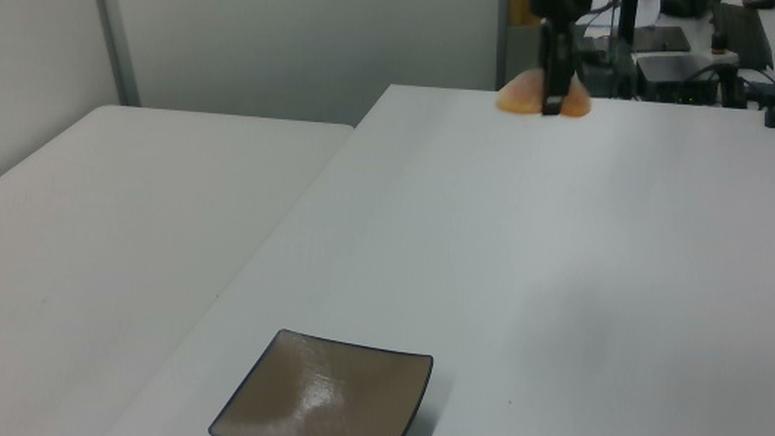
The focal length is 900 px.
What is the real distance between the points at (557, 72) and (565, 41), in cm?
3.5
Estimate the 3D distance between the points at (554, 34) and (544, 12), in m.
0.028
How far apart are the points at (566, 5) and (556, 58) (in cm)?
5.9
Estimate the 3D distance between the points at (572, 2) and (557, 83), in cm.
9.5
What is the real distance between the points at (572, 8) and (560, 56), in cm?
5.5
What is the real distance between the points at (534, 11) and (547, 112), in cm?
12.9
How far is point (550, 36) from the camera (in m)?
1.067
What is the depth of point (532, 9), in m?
1.056
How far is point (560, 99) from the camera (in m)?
1.119
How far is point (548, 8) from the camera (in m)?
1.038
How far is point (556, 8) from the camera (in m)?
1.034
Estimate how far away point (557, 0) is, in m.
1.029
